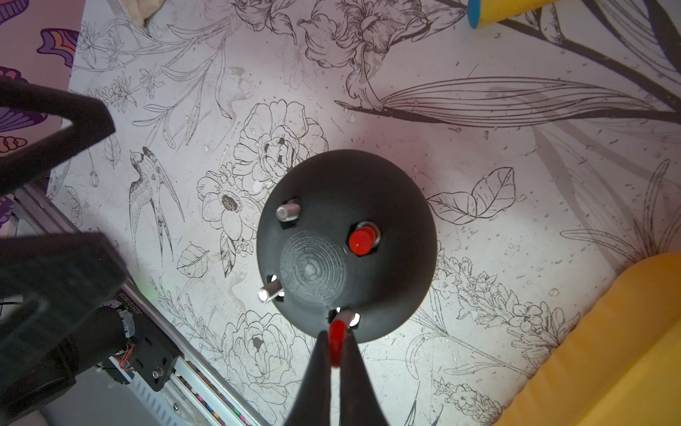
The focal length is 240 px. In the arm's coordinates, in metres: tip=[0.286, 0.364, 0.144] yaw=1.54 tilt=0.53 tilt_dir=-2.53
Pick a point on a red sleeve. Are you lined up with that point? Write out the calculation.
Red sleeve: at (336, 340)
Spot straight below the gripper: (347, 325)
Gap right in the image ≈ 0.001 m
Gap up in the image ≈ 0.003 m
Image right, in the arm's axes = (cos(yaw), sin(yaw)) = (cos(1.54), sin(1.54)) = (0.031, 1.000)
Image up, in the arm's axes = (-sin(yaw), cos(yaw)) = (-1.000, 0.031)
Move = gap right * image right + gap up * image up = 0.001 * (0.031, 1.000) + 0.003 * (-1.000, 0.031) = (-0.003, 0.001) m
New position = tip + move = (0.286, 0.364) + (-0.003, 0.001) = (0.283, 0.365) m
Distance to move = sqrt((-0.003)^2 + 0.001^2) = 0.003 m
Lined up (within 0.02 m)? 0.003 < 0.02, so yes
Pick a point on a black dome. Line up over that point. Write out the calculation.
Black dome: at (386, 184)
Spot straight below the gripper: (347, 325)
Gap right in the image ≈ 0.013 m
Gap up in the image ≈ 0.061 m
Image right, in the arm's axes = (cos(yaw), sin(yaw)) = (cos(1.54), sin(1.54)) = (0.031, 1.000)
Image up, in the arm's axes = (-sin(yaw), cos(yaw)) = (-1.000, 0.031)
Move = gap right * image right + gap up * image up = 0.013 * (0.031, 1.000) + 0.061 * (-1.000, 0.031) = (-0.061, 0.015) m
New position = tip + move = (0.286, 0.364) + (-0.061, 0.015) = (0.225, 0.379) m
Distance to move = sqrt((-0.061)^2 + 0.015^2) = 0.063 m
Lined up to begin with (within 0.02 m)? 0.063 >= 0.02, so no
